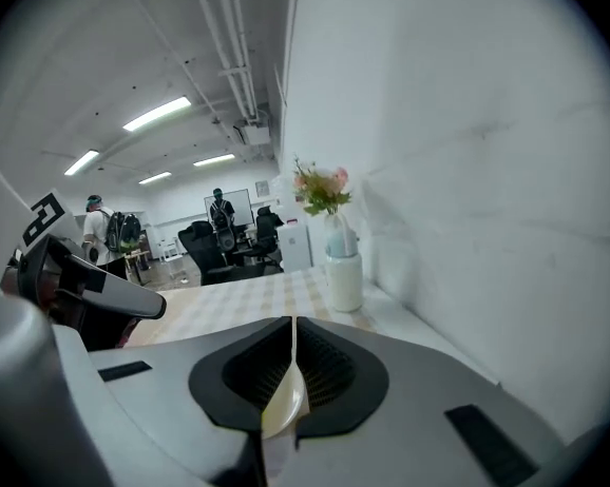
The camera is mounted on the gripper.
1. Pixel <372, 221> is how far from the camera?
Around 43 centimeters.
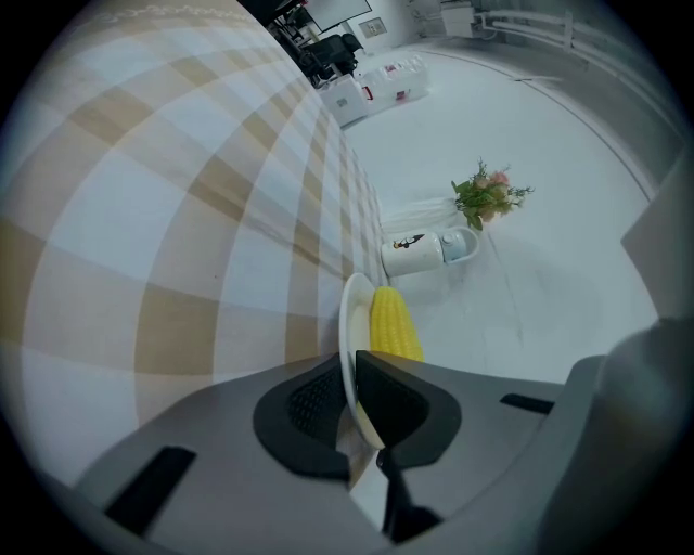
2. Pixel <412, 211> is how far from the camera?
Around 41 centimeters.
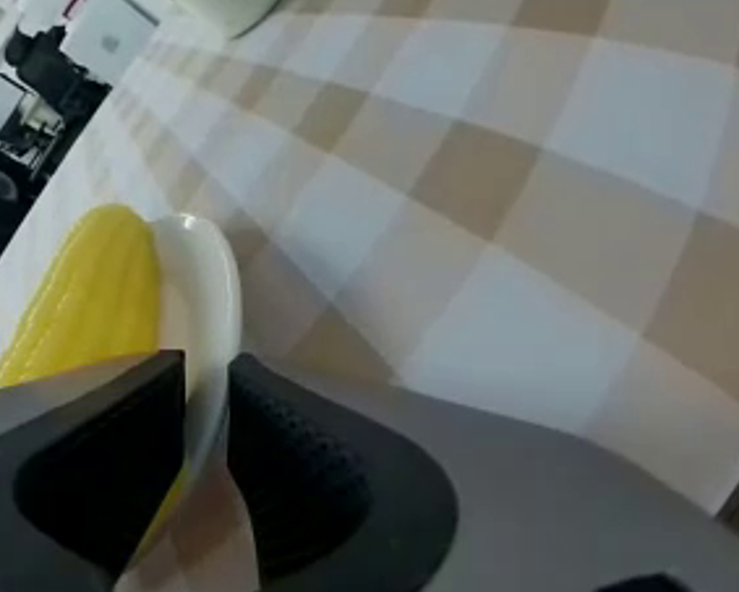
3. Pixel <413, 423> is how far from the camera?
Around 9 centimeters.
